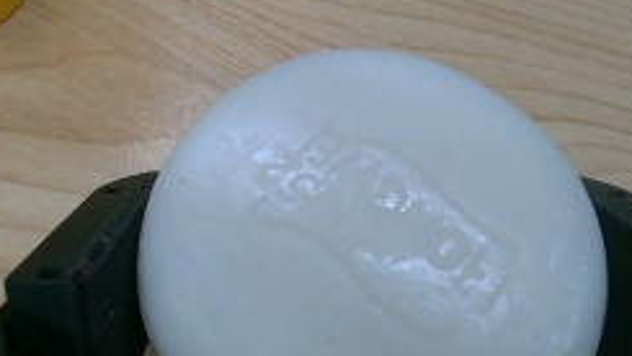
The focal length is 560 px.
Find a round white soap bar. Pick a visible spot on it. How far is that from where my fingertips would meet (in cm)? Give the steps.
Where the fingertips would meet: pixel (352, 223), depth: about 11.2 cm
Round white soap bar: pixel (372, 259), depth: about 6.8 cm
Ahead = object depth - fingertip depth = 6.8 - 11.2 = -4.4 cm
Right of the fingertips: about -0.1 cm
Down from the fingertips: about 0.2 cm
Total distance = sqrt(ahead^2 + right^2 + down^2) = sqrt((-4.4)^2 + (-0.1)^2 + 0.2^2) = 4.4 cm
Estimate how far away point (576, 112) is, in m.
0.13
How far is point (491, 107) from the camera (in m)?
0.08
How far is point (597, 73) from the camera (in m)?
0.13
